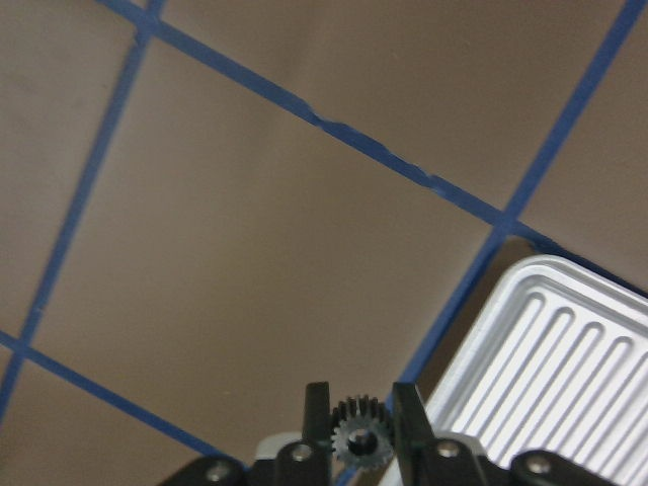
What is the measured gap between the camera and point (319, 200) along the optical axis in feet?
0.96

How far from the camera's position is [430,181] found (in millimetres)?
283

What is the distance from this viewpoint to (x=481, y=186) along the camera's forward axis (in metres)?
0.28

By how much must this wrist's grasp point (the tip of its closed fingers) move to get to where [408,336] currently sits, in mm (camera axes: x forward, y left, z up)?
(145, -42, -2)

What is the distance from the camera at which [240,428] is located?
0.33 meters

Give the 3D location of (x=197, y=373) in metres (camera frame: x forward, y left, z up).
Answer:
(0.327, 0.089, -0.090)

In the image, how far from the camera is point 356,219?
29.2 centimetres

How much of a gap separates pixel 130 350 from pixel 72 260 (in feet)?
0.24

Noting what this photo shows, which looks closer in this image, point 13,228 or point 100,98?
point 100,98

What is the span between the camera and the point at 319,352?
0.32m

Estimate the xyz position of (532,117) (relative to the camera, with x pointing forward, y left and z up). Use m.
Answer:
(0.269, -0.119, 0.073)

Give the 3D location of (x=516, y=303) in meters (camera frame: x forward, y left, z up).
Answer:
(0.290, -0.118, -0.036)

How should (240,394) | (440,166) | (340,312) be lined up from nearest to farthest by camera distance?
1. (440,166)
2. (340,312)
3. (240,394)

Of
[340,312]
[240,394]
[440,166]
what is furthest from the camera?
[240,394]

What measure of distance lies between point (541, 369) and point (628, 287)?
0.07 metres

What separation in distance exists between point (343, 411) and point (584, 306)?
20.1 cm

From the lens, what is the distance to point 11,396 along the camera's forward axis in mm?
348

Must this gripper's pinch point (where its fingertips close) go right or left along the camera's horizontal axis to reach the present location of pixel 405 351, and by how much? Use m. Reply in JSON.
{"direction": "right", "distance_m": 0.040}

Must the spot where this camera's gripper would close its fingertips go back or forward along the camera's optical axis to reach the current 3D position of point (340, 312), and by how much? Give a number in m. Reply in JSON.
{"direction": "forward", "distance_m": 0.146}

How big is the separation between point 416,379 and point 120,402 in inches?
8.31

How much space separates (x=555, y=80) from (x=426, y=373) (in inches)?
7.61

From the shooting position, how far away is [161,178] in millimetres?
300

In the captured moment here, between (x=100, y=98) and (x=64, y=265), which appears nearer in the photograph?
(x=100, y=98)

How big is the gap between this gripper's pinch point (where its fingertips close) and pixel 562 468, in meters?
0.07

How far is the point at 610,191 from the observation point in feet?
0.90

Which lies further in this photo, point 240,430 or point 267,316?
point 240,430

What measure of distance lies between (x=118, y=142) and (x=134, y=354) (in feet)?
0.48
